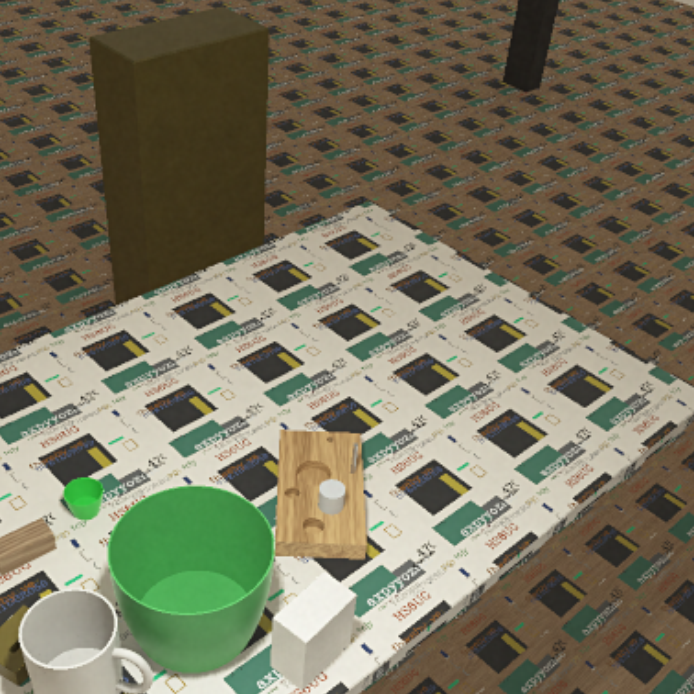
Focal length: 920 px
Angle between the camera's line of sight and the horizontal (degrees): 38 degrees
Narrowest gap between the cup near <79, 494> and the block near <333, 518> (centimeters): 21.1 centimeters
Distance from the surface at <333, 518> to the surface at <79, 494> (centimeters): 31.6 centimeters
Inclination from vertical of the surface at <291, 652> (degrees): 0 degrees
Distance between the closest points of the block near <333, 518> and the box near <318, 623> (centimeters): 9.0 centimeters
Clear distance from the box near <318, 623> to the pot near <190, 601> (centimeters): 1.8 centimeters
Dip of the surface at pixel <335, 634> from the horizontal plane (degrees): 90 degrees
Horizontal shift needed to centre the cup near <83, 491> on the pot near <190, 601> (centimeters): 21.7 centimeters
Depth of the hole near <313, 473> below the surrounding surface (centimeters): 1.4 centimeters
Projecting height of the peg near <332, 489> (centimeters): 2.9 centimeters
